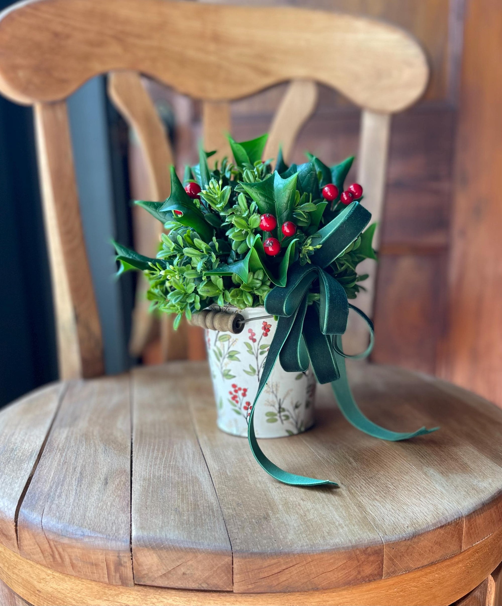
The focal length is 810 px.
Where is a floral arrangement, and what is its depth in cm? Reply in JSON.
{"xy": [268, 263], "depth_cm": 68.6}
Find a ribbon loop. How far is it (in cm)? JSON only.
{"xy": [317, 335], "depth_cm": 69.4}
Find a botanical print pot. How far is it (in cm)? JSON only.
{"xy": [245, 379], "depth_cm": 74.0}
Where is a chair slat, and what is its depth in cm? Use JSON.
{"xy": [159, 190], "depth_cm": 96.7}
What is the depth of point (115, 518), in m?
0.614
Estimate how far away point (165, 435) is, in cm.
75.6
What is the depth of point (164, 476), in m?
0.671
